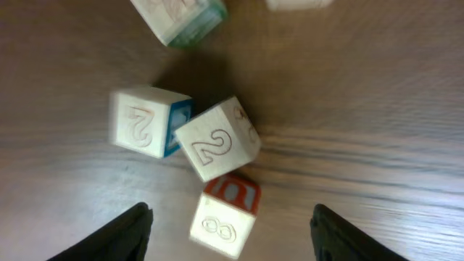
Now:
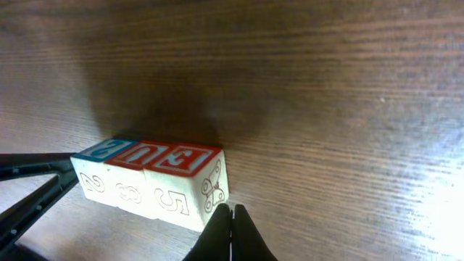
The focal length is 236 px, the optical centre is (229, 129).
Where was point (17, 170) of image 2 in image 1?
moved
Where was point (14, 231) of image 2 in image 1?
moved
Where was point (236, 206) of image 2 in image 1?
on the gripper
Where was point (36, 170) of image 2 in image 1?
moved
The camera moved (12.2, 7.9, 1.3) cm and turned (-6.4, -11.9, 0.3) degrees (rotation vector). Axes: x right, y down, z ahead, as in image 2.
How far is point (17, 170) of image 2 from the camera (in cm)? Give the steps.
In image 1: it moved, so can't triangulate
Estimated depth ~ 12.8 cm
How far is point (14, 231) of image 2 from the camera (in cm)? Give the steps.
In image 1: it moved, so can't triangulate
Estimated depth ~ 13.1 cm
